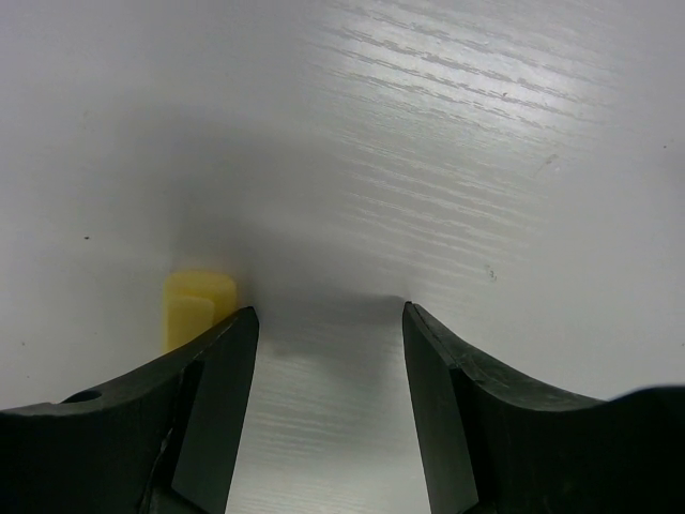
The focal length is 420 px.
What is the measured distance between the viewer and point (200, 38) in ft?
0.406

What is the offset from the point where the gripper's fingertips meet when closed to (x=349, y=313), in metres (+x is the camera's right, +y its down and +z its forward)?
(0.007, 0.000, 0.004)

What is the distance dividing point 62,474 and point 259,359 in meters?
0.104

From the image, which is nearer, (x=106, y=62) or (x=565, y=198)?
(x=106, y=62)

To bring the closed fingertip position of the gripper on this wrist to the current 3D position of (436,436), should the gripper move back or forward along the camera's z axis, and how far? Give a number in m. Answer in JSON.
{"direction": "back", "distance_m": 0.050}

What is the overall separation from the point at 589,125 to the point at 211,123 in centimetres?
12.3

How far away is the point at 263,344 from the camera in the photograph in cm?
15.5

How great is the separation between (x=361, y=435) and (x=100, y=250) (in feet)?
0.390

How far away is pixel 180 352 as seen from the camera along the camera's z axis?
101mm

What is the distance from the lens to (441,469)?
9.3cm

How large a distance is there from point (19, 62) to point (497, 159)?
0.149m

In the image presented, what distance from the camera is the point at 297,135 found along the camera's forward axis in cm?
13.4

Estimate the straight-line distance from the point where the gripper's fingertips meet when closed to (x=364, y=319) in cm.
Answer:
1.4

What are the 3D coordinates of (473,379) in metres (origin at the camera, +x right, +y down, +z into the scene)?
(0.025, 0.023, 0.081)

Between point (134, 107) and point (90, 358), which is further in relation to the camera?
point (90, 358)

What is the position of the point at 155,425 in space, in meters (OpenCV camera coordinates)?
(-0.032, 0.028, 0.071)

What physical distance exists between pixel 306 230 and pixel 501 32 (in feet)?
0.284

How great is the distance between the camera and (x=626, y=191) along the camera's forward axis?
0.146m

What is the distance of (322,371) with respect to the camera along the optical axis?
16.0 centimetres

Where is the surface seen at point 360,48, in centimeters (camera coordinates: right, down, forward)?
(0.5, -6.4, 12.7)

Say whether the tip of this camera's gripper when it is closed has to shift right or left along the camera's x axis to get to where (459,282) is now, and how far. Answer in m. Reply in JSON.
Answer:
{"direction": "right", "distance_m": 0.047}

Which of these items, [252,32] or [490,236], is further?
[490,236]

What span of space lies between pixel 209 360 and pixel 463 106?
0.107m

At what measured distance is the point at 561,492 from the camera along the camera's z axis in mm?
48

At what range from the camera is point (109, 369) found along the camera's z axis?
15.4 centimetres
